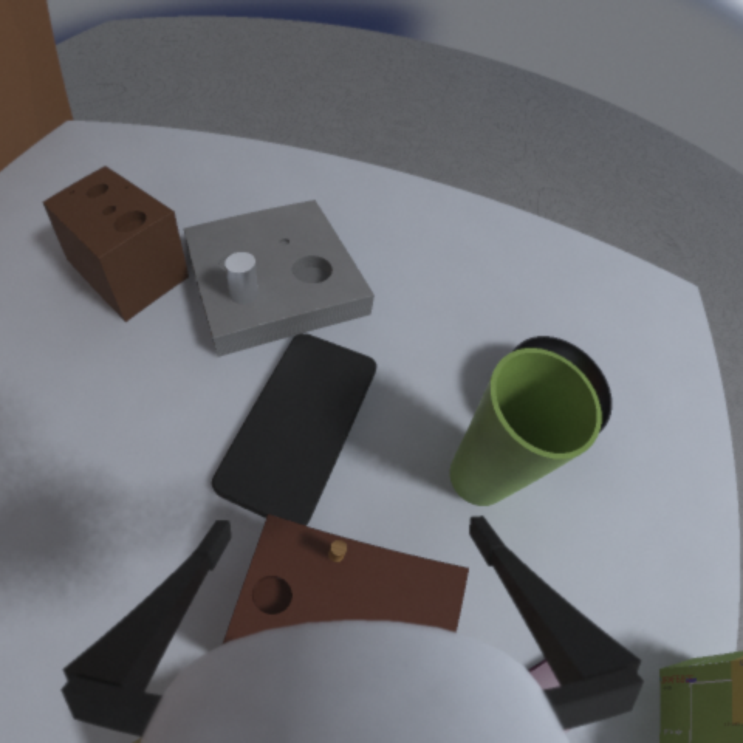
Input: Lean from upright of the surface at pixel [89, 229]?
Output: 90°
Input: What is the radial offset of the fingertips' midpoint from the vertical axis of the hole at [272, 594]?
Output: 3.6 cm
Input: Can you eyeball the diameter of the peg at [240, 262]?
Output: 2.3 cm
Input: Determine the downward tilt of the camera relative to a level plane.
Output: 56°
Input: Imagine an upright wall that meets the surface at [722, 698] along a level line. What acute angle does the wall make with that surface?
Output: 0°
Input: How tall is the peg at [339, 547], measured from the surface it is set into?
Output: 2.0 cm
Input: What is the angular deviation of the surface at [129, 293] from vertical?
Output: 0°
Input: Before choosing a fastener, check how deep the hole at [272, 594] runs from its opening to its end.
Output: 1.0 cm
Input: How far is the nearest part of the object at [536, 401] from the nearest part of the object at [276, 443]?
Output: 7.5 cm
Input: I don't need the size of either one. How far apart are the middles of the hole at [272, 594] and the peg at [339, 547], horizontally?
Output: 4.0 cm
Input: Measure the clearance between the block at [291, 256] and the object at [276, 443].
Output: 0.4 cm
